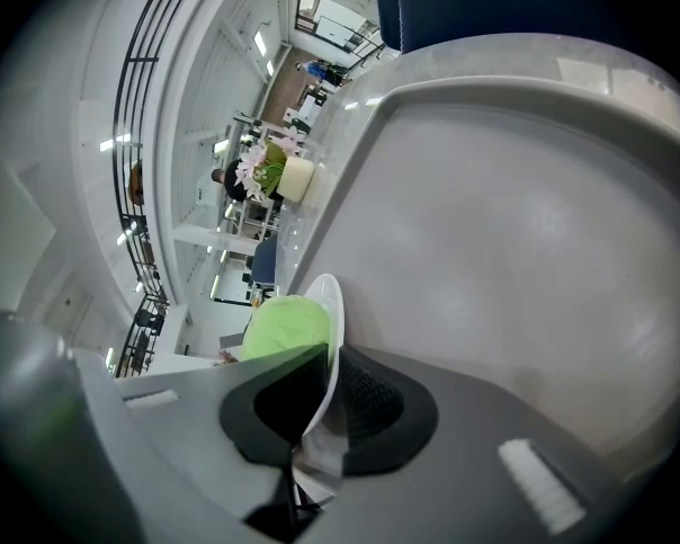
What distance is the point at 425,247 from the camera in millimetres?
93

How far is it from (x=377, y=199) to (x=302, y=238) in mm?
277

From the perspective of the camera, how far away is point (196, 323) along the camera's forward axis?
4.115m

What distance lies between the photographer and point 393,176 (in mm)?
122

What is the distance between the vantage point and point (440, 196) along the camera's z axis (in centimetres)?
8.6

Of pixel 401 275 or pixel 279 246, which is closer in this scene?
pixel 401 275

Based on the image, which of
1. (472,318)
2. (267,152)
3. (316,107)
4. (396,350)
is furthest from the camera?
(316,107)

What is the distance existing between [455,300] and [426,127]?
12.1 centimetres

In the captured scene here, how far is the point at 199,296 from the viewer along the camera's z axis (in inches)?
180.49

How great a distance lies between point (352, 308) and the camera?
0.146m

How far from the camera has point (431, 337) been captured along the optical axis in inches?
3.20

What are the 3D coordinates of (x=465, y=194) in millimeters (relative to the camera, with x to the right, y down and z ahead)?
(66, -40, 72)

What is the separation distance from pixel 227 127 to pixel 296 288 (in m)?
2.770

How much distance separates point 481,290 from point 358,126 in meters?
0.302

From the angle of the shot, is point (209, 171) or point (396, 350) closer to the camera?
point (396, 350)

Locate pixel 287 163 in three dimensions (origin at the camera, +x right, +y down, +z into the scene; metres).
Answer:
(-0.138, -0.286, 0.390)

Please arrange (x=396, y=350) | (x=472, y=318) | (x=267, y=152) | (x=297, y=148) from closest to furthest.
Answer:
(x=472, y=318) → (x=396, y=350) → (x=267, y=152) → (x=297, y=148)

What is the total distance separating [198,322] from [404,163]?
6.161m

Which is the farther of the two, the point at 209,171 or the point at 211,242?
the point at 211,242

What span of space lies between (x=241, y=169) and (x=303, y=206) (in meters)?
0.202

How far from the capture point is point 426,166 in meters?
0.095

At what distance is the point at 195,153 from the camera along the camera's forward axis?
2329 mm

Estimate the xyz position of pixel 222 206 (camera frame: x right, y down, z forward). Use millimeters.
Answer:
(-2049, -1122, 2474)
